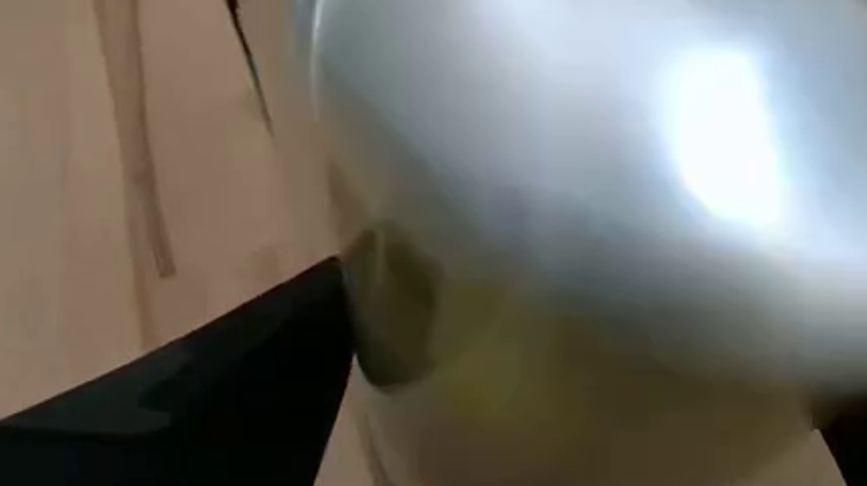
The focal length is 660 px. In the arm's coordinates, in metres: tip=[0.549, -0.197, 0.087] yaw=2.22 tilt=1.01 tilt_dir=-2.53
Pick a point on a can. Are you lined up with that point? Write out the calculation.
Can: pixel (683, 163)
Spot straight below the gripper: (577, 276)
Error right in the image ≈ 0.008 m
Error up in the image ≈ -0.002 m
Image right, in the arm's axes = (cos(yaw), sin(yaw)) = (cos(2.22), sin(2.22)) = (-0.605, 0.797)
Image up, in the arm's axes = (-sin(yaw), cos(yaw)) = (-0.797, -0.605)
Move = error right · image right + error up · image up = 0.008 · (-0.605, 0.797) + (-0.002) · (-0.797, -0.605) = (-0.003, 0.008) m
Target = tip + move = (0.549, -0.197) + (-0.003, 0.008) = (0.546, -0.189) m
Length of the move = √((-0.003)² + 0.008²) = 0.009 m
Lined up (within 0.02 m)? 0.009 < 0.02, so yes
